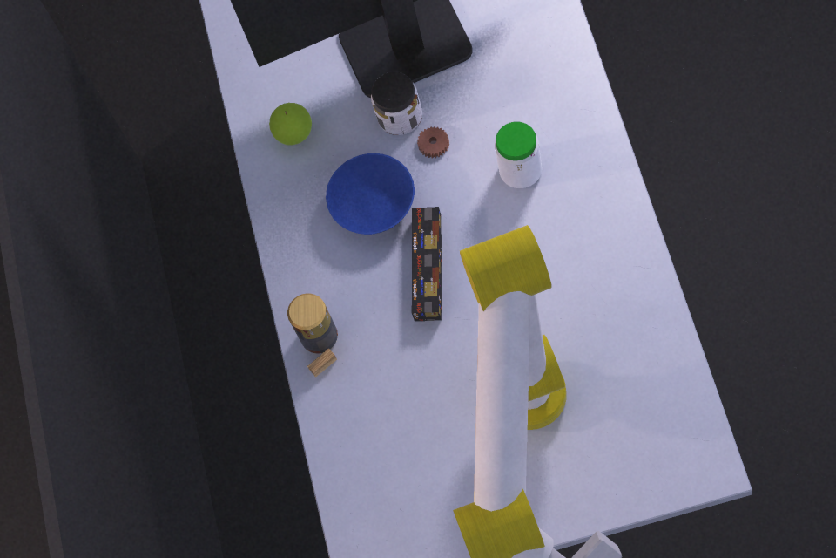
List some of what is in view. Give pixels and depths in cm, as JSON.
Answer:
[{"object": "gear", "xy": [431, 137], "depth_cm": 296.1}, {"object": "block", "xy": [322, 363], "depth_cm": 280.7}]

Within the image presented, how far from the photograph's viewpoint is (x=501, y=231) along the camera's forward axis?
2886 millimetres

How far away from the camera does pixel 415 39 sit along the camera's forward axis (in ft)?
9.855

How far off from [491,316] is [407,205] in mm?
714

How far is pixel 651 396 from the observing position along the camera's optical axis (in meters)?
2.732

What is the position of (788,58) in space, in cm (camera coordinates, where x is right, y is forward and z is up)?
(89.5, 394.9, 53.1)

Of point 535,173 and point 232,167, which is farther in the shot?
point 232,167

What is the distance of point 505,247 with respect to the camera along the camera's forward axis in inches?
87.12

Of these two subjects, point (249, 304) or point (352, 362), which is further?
point (249, 304)

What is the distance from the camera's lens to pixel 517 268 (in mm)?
2204

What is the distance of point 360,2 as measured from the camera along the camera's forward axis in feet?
9.456

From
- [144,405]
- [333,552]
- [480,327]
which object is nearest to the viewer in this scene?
[480,327]

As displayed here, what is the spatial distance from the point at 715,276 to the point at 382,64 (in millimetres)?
1108

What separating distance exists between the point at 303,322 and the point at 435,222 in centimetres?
31.0

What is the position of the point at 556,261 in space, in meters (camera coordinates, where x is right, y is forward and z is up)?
(0.242, 2.850, 0.030)

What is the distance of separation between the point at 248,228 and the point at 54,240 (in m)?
1.080

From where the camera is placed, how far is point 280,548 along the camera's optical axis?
3637 mm

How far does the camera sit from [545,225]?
9.448ft
